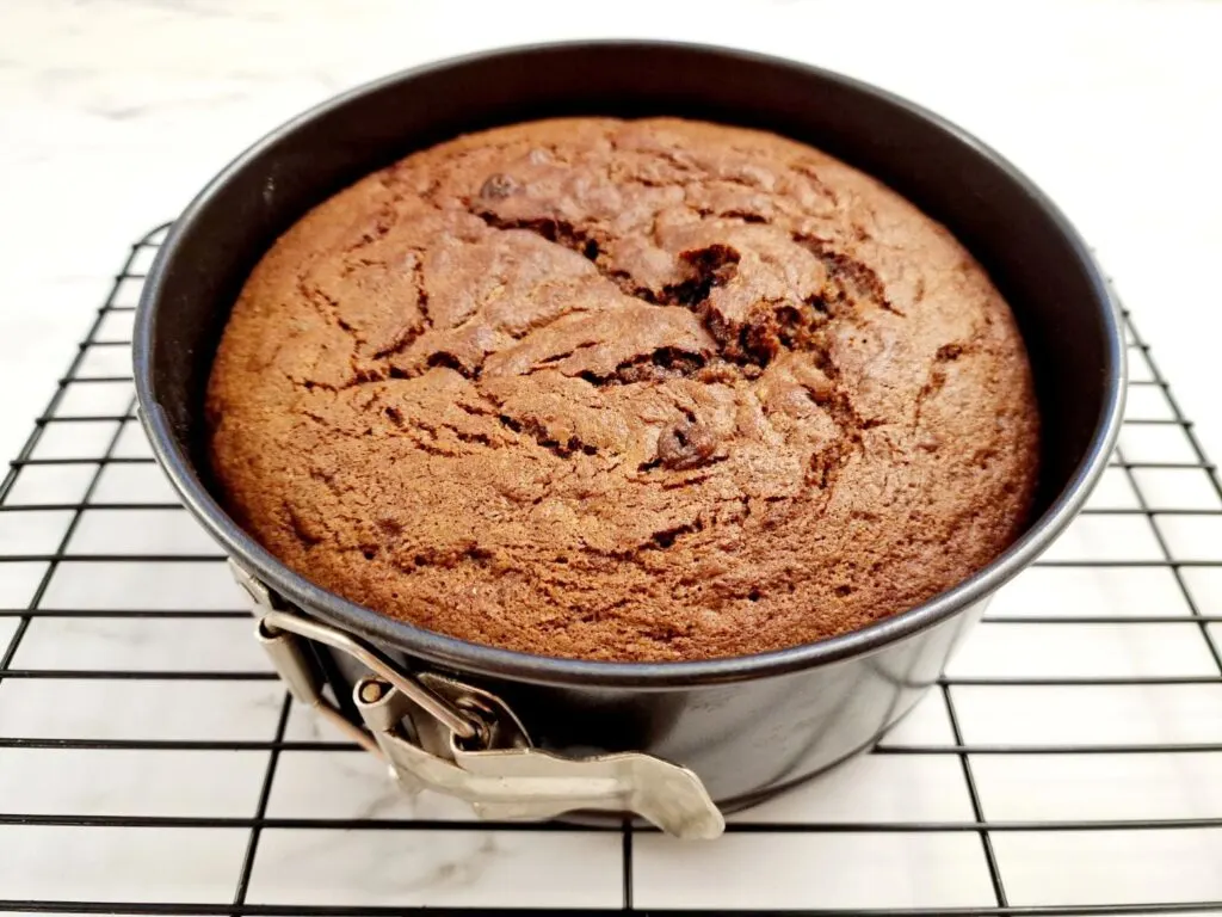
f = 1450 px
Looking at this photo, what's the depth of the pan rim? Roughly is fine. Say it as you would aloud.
twenty-five centimetres

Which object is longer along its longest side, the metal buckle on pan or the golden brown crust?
the golden brown crust

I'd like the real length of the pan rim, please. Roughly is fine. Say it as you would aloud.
seventeen centimetres

